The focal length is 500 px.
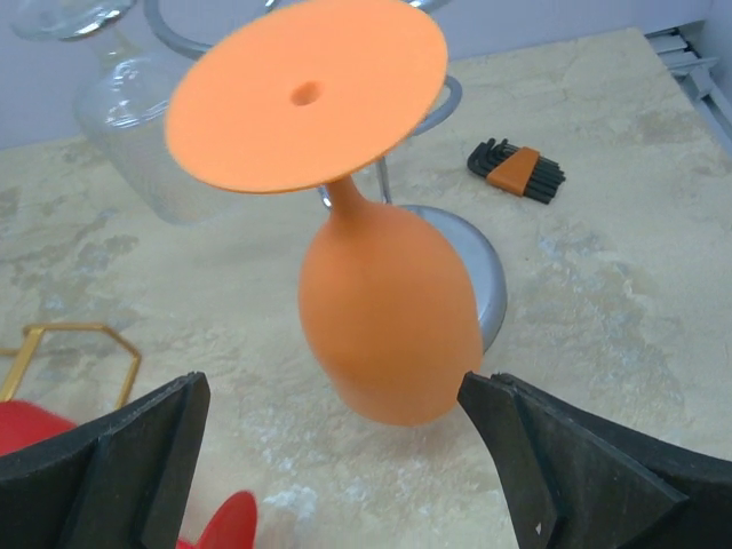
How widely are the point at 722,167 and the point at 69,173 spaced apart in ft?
2.012

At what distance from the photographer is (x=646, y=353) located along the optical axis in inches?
12.45

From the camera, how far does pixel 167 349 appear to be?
0.377 m

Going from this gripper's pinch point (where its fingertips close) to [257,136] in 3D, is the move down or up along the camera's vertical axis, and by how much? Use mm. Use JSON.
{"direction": "up", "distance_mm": 62}

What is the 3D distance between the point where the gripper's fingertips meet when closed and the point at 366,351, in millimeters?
46

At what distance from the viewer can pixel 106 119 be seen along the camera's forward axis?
0.224m

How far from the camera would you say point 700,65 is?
0.470m

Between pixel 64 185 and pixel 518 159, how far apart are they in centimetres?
45.6

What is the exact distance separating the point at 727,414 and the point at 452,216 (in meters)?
0.212

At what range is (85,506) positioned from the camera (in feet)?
0.247

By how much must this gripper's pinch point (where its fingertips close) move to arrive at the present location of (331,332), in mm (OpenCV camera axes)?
(-8, -6, 45)

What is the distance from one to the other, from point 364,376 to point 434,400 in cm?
4.1

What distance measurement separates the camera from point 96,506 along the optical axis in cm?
7.9

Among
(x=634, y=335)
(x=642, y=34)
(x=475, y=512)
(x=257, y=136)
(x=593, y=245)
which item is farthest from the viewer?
(x=642, y=34)

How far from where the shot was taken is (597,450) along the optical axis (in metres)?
0.082

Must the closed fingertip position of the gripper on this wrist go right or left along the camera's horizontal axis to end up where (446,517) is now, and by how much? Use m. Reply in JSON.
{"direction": "right", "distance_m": 0.052}

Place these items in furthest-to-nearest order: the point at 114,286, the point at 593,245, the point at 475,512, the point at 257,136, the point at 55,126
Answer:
the point at 55,126 > the point at 114,286 > the point at 593,245 > the point at 475,512 > the point at 257,136

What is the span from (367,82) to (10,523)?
0.361ft

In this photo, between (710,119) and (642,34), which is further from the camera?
(642,34)

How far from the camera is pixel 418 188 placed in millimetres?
429

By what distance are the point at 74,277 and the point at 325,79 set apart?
1.321 feet

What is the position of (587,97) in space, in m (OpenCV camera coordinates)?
(0.201, -0.161, 0.458)

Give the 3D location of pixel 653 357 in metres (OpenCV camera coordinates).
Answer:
(0.181, 0.052, 0.315)

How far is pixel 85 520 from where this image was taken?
0.247 ft

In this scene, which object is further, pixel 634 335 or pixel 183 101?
pixel 634 335

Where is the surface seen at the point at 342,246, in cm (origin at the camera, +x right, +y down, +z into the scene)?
(-0.9, -1.0, 17.6)
